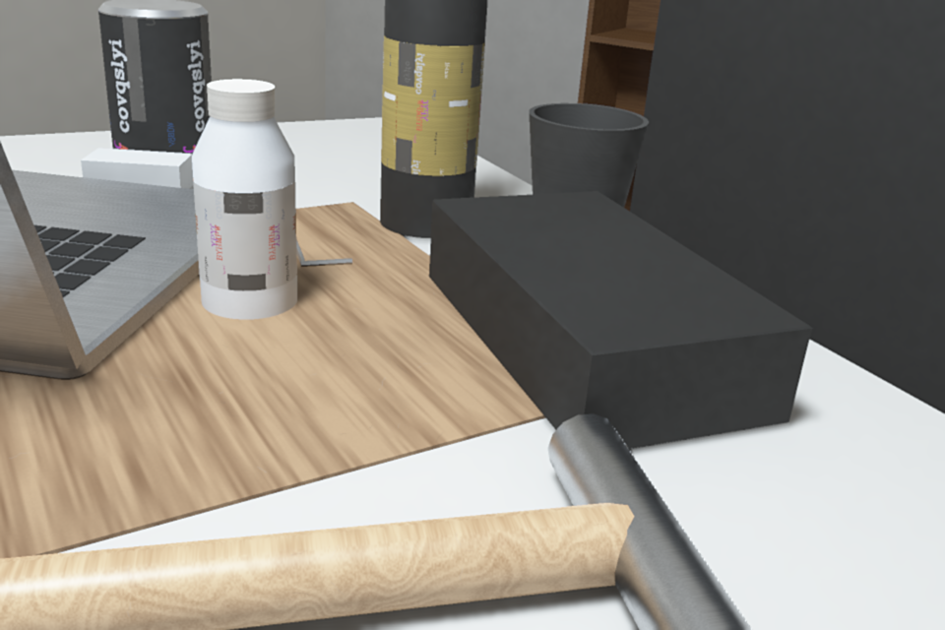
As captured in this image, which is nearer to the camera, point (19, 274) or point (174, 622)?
point (174, 622)

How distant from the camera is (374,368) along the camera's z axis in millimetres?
400

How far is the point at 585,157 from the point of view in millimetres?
517

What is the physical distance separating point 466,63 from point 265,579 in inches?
13.84

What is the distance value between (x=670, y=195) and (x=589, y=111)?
17.44 inches

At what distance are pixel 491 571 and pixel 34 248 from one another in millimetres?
204

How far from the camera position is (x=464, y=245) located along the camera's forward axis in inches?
17.36

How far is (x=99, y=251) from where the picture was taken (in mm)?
468

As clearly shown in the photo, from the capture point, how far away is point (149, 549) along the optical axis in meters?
0.248

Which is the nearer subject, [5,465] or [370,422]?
[5,465]

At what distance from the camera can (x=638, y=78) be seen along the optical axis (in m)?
1.863

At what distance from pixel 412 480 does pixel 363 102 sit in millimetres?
3812

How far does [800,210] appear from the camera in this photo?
833mm

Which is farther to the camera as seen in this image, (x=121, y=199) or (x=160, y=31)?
(x=160, y=31)

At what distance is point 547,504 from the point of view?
1.053ft

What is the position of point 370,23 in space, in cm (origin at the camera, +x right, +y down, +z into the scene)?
(-43.2, -123.7, 382.3)

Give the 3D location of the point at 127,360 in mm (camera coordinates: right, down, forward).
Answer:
(-150, 20, 392)

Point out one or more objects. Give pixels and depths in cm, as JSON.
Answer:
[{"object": "block", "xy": [140, 167], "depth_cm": 59.2}, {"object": "bottle", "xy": [245, 205], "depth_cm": 41.3}]
